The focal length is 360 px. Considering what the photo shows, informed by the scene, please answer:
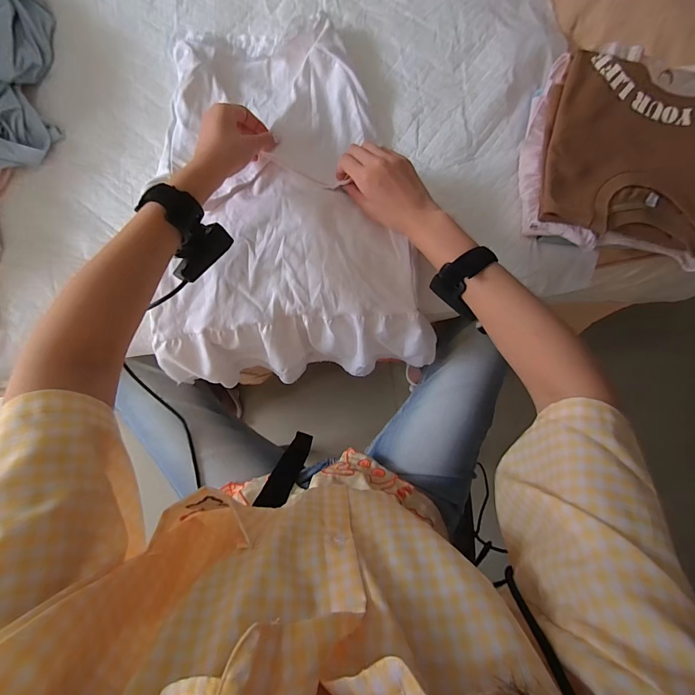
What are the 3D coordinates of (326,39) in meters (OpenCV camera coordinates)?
(-0.027, -0.403, 0.470)

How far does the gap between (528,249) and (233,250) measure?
399 mm

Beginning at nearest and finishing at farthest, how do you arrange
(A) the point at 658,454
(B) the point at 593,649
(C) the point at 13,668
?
(C) the point at 13,668 < (B) the point at 593,649 < (A) the point at 658,454

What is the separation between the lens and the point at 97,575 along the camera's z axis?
0.21m

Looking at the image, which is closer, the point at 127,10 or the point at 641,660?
the point at 641,660

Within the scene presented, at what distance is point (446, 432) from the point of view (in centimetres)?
57.3

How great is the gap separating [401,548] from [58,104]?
683 mm

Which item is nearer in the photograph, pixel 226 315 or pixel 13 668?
pixel 13 668

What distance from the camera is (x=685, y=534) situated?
2.933ft

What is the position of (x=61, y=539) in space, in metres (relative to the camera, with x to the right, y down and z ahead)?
(-0.158, 0.106, 0.203)

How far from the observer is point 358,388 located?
47.41 inches

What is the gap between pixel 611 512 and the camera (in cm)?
22.6

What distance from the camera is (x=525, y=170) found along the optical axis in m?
0.48

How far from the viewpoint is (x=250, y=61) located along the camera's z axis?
0.50m

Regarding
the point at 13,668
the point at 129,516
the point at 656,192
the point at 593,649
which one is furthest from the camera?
the point at 656,192

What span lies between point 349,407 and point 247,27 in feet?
3.19

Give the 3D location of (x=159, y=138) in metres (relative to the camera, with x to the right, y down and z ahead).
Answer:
(-0.253, -0.282, 0.490)

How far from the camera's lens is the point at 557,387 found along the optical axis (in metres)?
0.30

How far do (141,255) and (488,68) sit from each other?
0.52m

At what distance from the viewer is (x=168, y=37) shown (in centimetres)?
49.6

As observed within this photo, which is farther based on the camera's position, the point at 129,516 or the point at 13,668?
the point at 129,516

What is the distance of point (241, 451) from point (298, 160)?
441 millimetres

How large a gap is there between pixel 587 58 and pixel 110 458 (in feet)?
2.16
